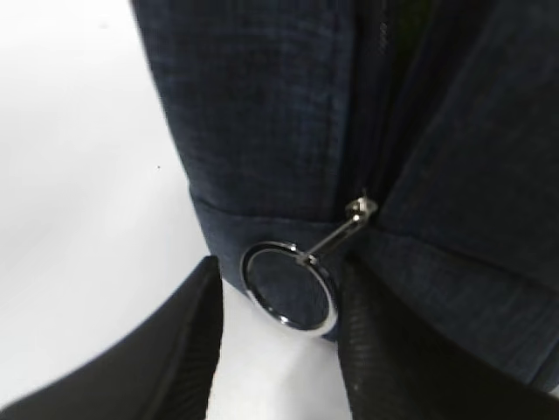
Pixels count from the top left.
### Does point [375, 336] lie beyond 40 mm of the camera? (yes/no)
yes

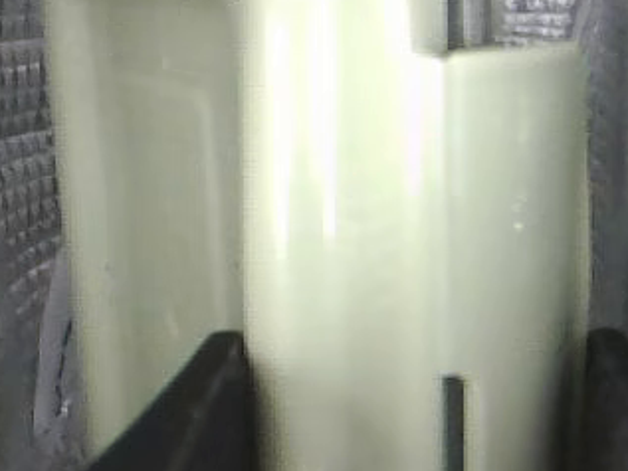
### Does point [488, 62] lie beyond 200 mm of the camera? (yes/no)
no

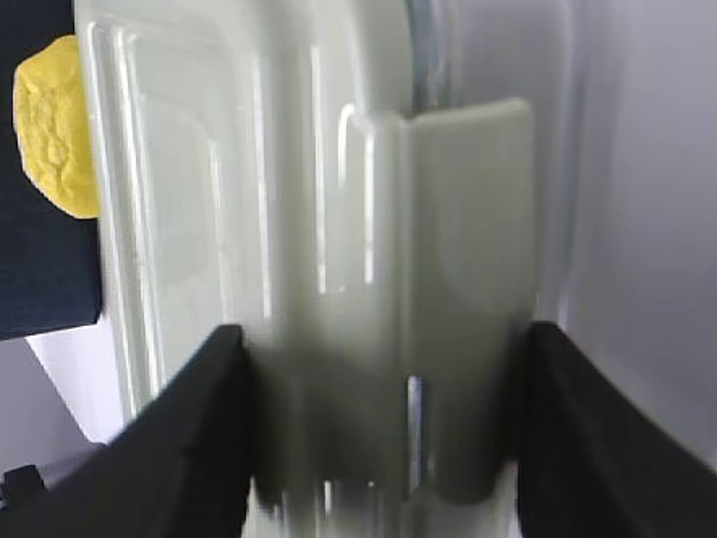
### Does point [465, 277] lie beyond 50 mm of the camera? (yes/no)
yes

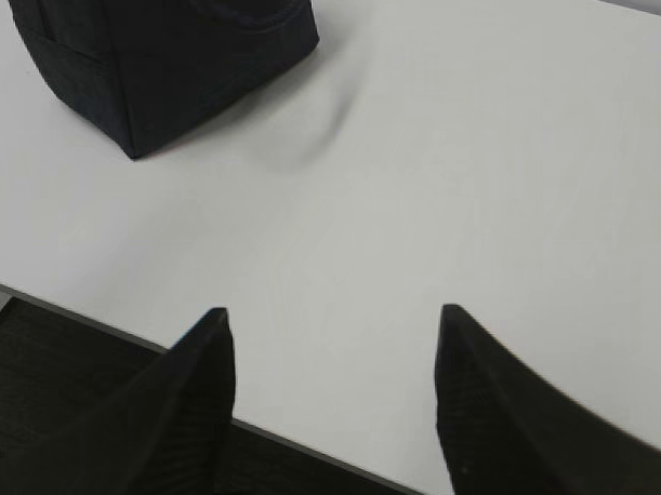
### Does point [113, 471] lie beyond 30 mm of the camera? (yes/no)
yes

